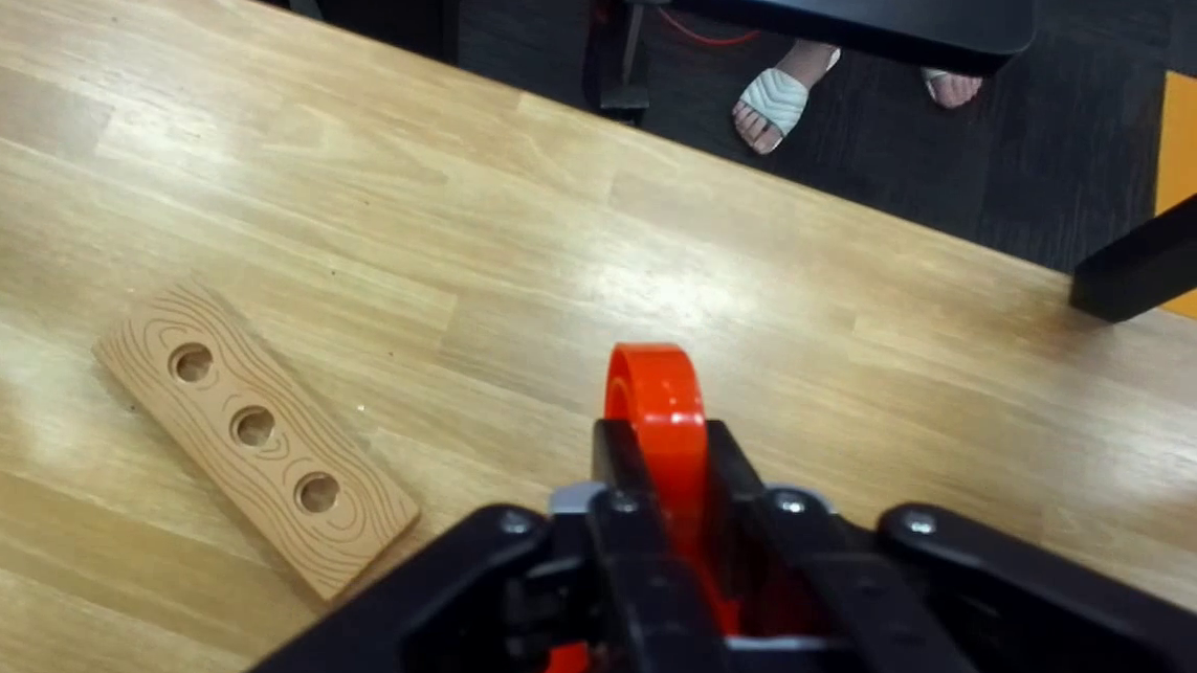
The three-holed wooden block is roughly 1.5 inches across.
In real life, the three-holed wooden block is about 4.3 inches long.
